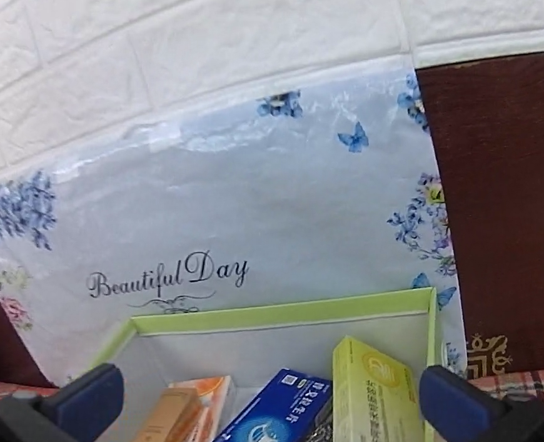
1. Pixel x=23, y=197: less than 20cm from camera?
no
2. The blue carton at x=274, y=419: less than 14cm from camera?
no
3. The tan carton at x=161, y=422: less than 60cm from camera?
yes
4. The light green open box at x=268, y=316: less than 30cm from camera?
no
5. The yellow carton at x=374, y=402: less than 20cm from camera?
no
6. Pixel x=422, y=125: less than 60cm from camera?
yes
